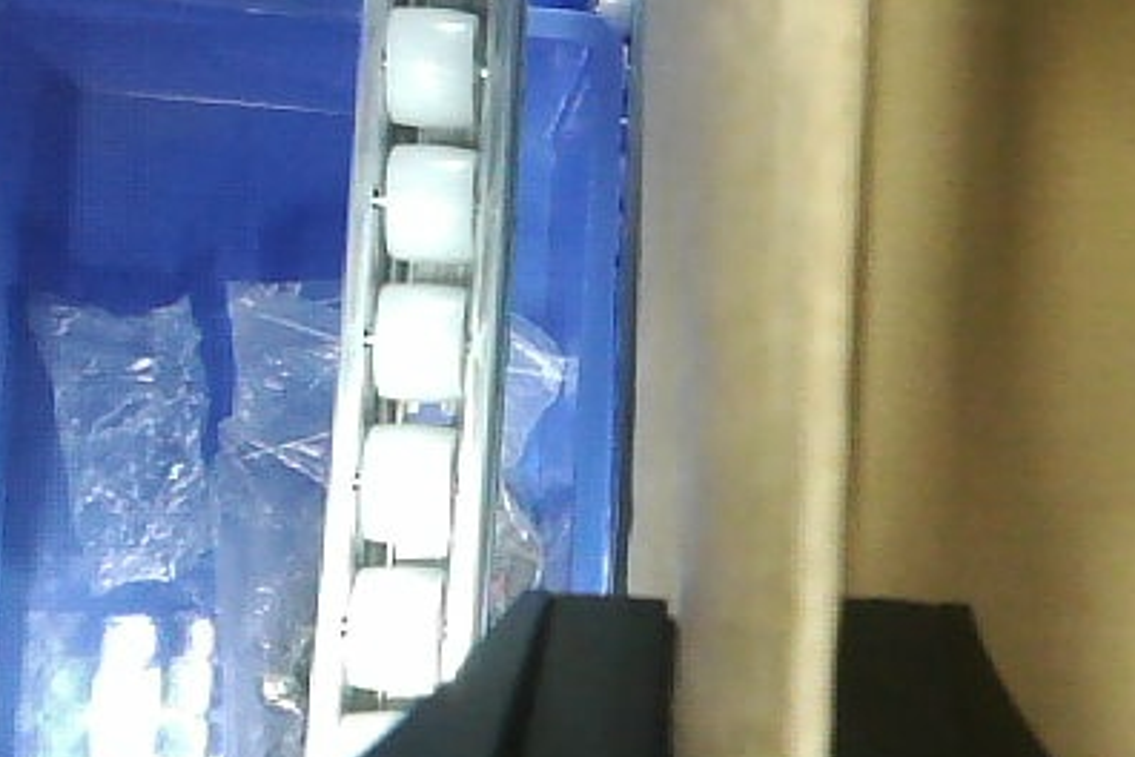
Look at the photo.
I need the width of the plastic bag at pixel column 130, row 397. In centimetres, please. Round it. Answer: Approx. 8cm.
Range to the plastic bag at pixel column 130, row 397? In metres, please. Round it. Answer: Approx. 0.86m.
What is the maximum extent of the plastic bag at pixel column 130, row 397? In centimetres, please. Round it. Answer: Approx. 17cm.
